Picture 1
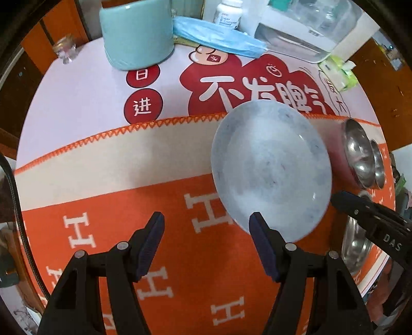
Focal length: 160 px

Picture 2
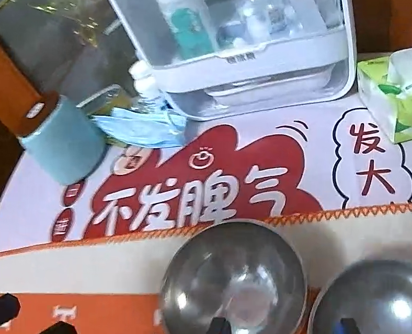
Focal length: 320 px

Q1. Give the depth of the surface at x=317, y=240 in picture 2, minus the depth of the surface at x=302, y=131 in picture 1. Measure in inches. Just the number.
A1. 3.7

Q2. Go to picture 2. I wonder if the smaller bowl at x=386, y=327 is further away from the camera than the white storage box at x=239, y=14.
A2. no

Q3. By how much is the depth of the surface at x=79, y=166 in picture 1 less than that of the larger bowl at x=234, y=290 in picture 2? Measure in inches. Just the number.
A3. 3.6

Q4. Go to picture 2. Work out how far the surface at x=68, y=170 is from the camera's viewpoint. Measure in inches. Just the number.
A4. 19.4

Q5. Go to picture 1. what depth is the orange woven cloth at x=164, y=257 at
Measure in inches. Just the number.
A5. 6.2

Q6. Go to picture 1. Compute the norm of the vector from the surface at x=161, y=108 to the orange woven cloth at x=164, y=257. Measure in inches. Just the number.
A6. 7.3

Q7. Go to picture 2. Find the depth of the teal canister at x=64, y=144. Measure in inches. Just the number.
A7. 18.3

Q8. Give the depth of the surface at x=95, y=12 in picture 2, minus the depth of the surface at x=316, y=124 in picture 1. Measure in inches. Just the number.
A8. 11.8

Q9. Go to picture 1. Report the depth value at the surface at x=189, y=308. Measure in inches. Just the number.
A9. 5.8

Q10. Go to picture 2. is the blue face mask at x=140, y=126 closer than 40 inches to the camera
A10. yes

